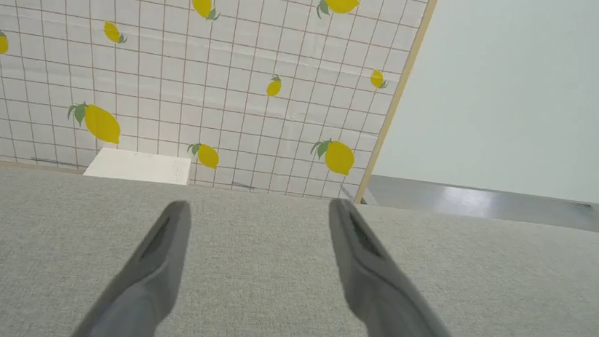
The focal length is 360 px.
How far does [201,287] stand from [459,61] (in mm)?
1049

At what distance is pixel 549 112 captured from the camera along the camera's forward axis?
1.21 metres

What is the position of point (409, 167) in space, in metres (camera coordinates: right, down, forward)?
(0.351, -0.005, 1.215)

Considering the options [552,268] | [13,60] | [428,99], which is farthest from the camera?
[428,99]

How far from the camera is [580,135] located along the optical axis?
50.25 inches

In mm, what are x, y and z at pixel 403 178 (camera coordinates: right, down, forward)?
(339, 34, 1235)

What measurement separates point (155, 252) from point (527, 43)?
125.7cm

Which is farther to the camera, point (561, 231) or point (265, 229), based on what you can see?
point (561, 231)

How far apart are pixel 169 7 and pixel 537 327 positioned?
75.9 cm

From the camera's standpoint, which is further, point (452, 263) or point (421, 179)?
point (421, 179)

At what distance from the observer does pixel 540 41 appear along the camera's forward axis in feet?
3.58

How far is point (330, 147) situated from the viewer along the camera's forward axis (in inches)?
36.27

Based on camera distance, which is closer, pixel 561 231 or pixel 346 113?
pixel 561 231

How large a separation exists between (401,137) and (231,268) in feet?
3.19

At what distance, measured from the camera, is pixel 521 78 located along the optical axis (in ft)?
3.72

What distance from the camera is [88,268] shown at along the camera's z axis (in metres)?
0.23

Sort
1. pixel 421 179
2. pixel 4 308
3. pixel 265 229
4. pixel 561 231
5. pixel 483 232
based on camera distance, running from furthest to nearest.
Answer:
1. pixel 421 179
2. pixel 561 231
3. pixel 483 232
4. pixel 265 229
5. pixel 4 308

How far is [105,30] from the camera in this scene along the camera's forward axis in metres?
0.69

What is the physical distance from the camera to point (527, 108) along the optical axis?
1188mm

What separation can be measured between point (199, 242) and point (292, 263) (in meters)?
0.08

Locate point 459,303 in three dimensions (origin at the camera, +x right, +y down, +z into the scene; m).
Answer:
(0.129, 0.110, 0.302)

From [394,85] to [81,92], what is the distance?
28.38 inches

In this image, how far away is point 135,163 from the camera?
78.9 cm
